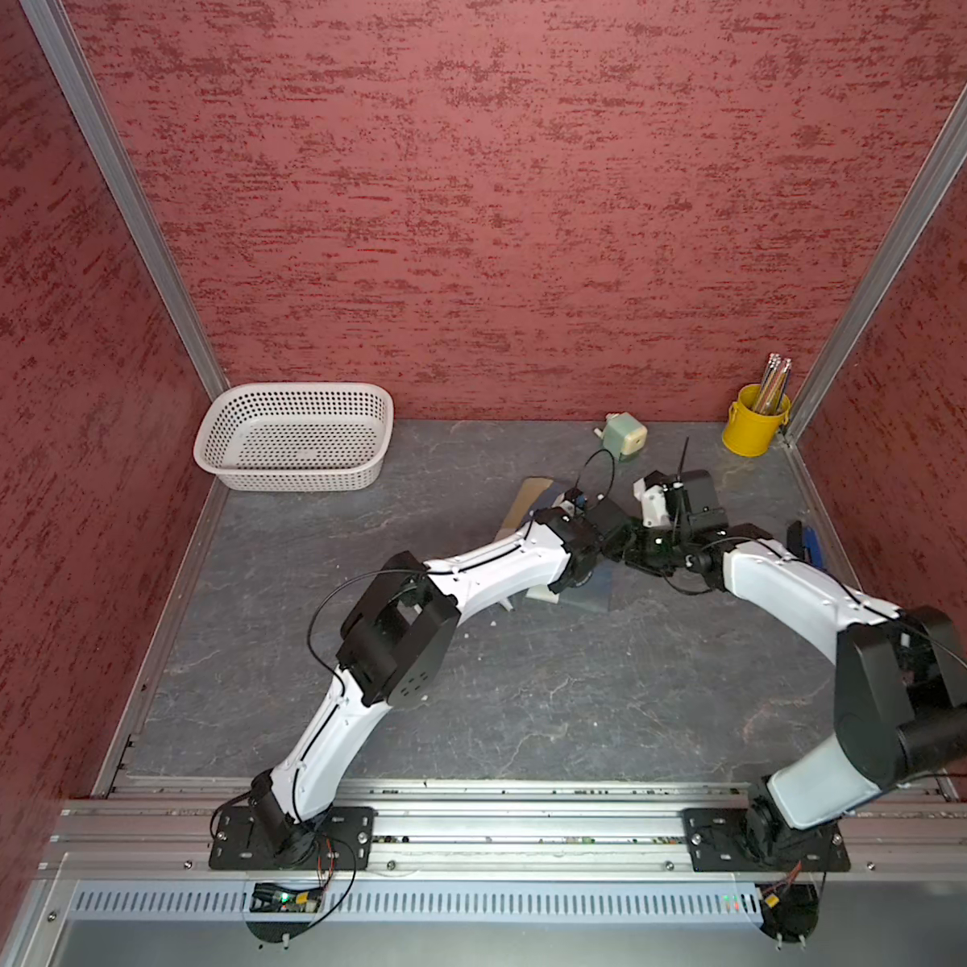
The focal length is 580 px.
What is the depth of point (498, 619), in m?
0.96
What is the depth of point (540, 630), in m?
0.94
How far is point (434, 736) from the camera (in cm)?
83.8
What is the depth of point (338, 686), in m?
0.59
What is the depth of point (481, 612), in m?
0.62
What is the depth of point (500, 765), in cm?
81.7
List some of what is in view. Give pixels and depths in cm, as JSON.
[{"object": "green pencil sharpener", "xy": [622, 436], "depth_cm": 112.6}, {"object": "white perforated plastic basket", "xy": [325, 433], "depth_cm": 121.1}]
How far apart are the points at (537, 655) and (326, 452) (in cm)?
58.4
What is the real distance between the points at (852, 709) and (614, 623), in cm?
48.4
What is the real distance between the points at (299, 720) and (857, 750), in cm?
69.9
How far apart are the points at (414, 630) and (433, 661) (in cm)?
4.1
